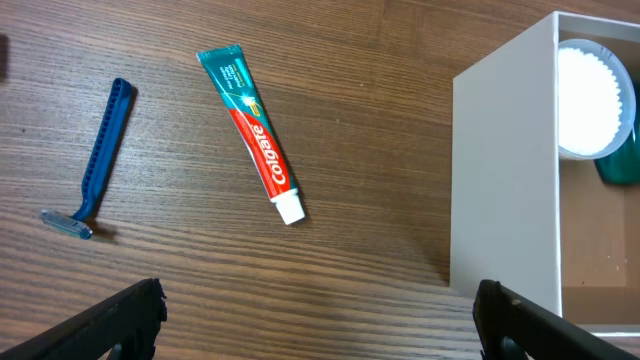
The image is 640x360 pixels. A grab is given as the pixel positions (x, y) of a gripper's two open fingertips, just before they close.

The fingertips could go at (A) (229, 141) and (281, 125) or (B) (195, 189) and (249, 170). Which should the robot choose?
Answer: A

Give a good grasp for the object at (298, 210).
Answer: [[228, 144], [283, 126]]

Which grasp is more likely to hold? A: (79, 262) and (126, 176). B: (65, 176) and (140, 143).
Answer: A

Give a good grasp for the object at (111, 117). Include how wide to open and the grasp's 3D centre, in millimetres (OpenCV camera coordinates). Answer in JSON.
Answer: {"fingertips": [[56, 179], [138, 179]], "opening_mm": 55, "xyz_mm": [-160, -1, 232]}

